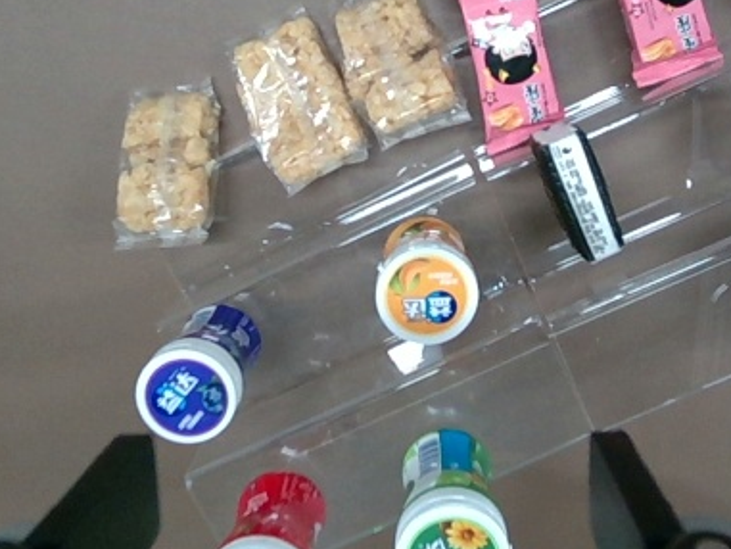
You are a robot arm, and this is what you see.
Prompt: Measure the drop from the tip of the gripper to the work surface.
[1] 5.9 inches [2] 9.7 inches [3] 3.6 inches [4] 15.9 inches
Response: 4

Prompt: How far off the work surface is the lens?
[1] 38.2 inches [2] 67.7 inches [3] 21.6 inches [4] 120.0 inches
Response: 3

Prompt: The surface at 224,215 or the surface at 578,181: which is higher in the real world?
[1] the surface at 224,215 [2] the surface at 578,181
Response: 2

